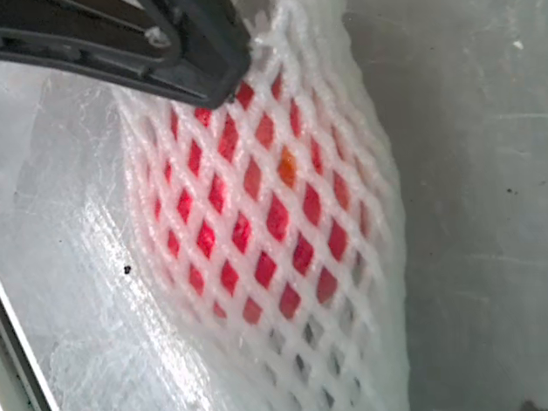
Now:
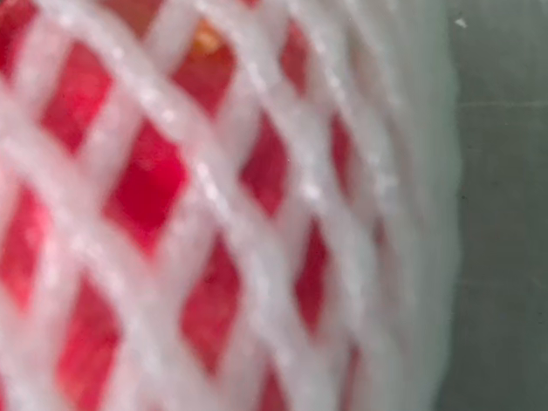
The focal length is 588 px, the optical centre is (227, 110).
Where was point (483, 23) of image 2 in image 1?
[538, 46]
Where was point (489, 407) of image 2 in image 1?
[530, 358]
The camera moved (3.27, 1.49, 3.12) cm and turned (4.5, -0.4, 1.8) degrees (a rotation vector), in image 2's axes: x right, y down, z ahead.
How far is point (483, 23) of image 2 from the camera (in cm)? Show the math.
Same point in image 1: (538, 46)
Lens distortion: small, but non-square pixels can throw off triangulation
Depth ≈ 16.4 cm
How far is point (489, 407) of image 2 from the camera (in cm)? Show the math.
Same point in image 1: (530, 358)
Lens distortion: small, but non-square pixels can throw off triangulation
Depth ≈ 13.5 cm
